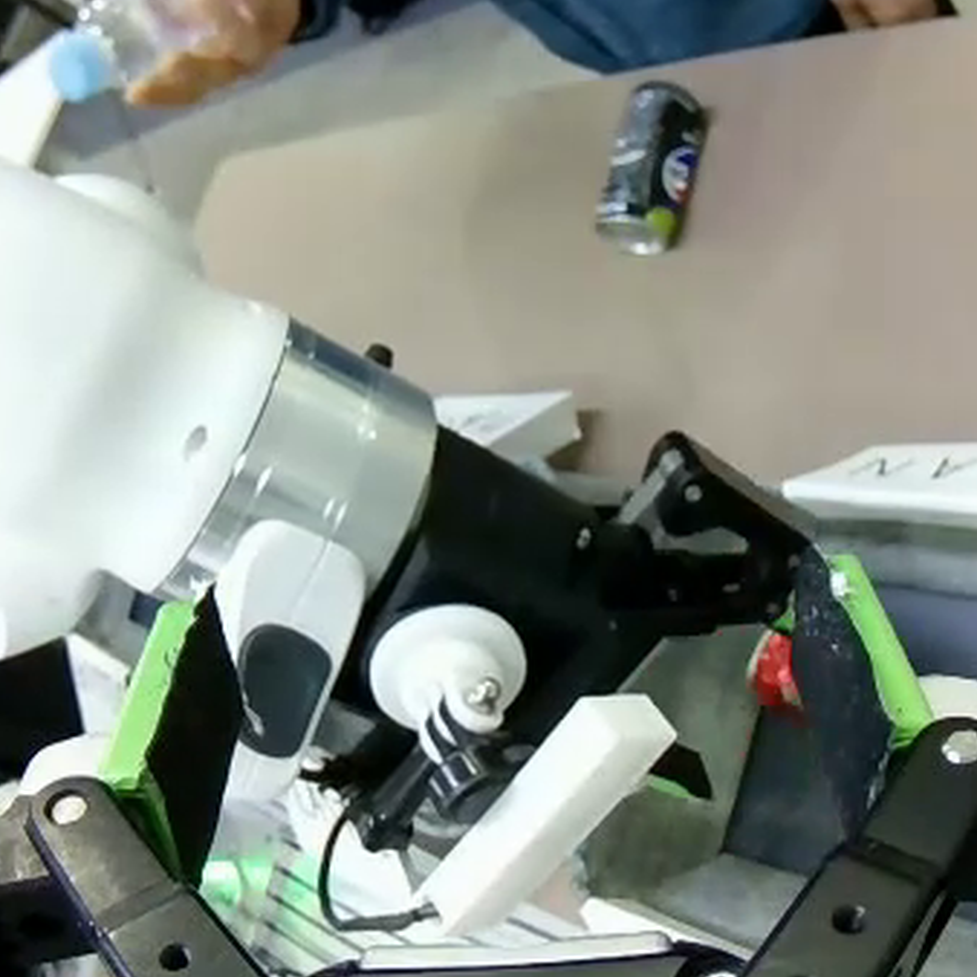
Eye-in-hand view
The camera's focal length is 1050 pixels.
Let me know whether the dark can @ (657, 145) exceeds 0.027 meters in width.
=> Yes
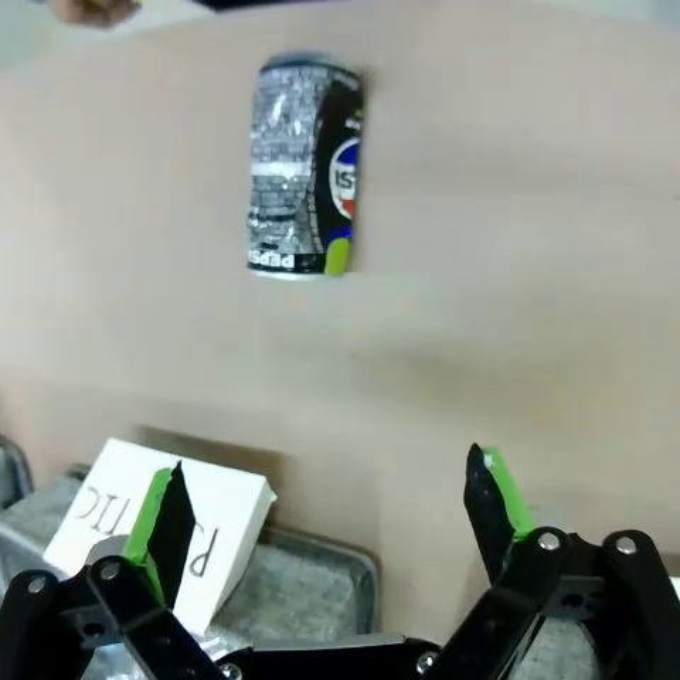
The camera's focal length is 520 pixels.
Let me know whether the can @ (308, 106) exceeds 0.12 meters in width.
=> No
